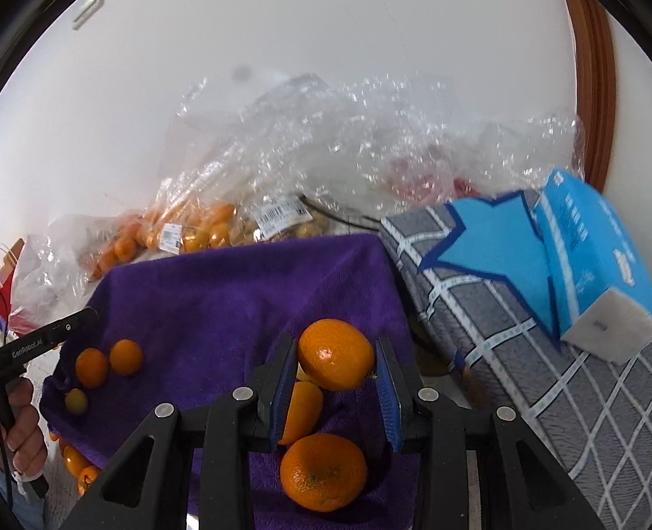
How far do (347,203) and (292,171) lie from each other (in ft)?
0.27

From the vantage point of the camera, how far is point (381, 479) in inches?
3.62

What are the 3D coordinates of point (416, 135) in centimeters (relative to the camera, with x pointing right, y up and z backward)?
(10.4, 15.3, -27.0)

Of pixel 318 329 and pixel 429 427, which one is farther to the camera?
pixel 318 329

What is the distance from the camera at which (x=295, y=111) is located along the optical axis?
283mm

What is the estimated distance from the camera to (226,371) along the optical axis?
0.17 m

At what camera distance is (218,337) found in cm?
19.5

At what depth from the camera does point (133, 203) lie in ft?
1.27

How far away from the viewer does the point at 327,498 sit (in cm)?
8.1

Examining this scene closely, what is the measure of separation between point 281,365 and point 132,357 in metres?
0.17

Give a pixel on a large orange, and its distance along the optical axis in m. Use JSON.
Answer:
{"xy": [336, 354], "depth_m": 0.103}

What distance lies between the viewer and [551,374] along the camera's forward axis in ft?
0.30

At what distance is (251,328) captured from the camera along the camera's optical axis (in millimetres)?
195

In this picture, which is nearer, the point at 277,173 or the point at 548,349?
the point at 548,349

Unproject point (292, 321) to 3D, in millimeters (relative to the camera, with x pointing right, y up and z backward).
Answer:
(-25, -41, -187)

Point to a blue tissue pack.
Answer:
(597,260)

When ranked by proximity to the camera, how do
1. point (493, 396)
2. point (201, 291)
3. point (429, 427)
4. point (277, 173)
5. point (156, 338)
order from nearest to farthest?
1. point (429, 427)
2. point (493, 396)
3. point (156, 338)
4. point (201, 291)
5. point (277, 173)

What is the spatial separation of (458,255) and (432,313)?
4.4 cm

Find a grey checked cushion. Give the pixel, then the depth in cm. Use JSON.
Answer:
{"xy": [545, 371], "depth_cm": 9.4}

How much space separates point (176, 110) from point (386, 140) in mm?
302
